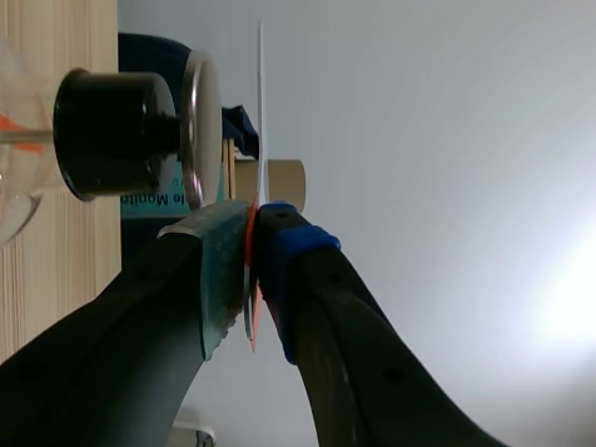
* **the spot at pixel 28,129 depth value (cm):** 13.3
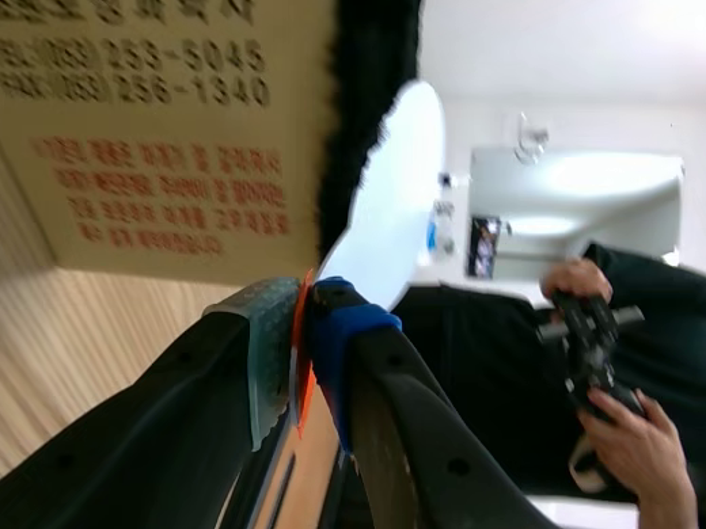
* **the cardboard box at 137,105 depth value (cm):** 13.1
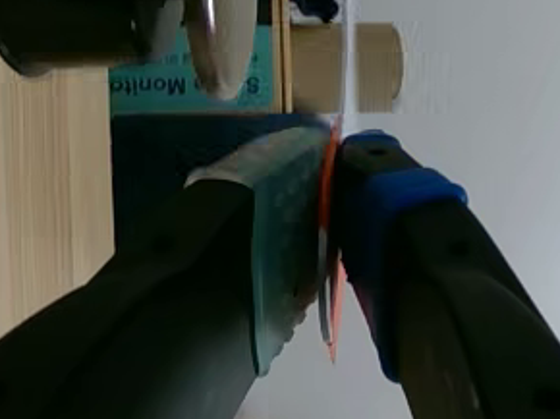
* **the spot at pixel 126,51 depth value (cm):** 13.5
